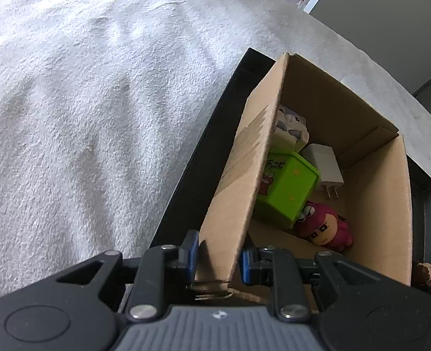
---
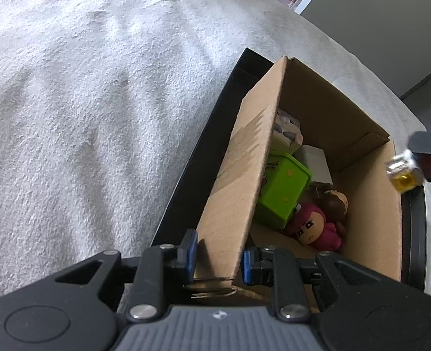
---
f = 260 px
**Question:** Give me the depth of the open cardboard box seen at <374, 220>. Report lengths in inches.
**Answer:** 8.4 inches

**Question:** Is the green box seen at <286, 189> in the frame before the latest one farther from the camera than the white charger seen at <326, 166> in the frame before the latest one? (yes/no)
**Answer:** no

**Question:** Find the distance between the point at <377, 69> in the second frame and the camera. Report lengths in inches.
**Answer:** 53.6 inches

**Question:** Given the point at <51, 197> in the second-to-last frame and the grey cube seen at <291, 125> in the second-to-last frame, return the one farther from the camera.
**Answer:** the grey cube seen at <291, 125> in the second-to-last frame

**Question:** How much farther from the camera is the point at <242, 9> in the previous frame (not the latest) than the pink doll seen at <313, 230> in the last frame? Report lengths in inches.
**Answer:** 7.9 inches

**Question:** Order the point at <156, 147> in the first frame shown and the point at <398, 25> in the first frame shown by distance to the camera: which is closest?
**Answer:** the point at <156, 147> in the first frame shown

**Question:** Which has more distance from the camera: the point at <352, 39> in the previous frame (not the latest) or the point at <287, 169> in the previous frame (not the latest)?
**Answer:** the point at <352, 39> in the previous frame (not the latest)

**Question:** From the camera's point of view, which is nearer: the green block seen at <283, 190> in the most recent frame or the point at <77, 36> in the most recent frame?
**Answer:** the green block seen at <283, 190> in the most recent frame

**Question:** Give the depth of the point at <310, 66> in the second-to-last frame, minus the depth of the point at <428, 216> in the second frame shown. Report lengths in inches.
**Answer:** -8.2 inches

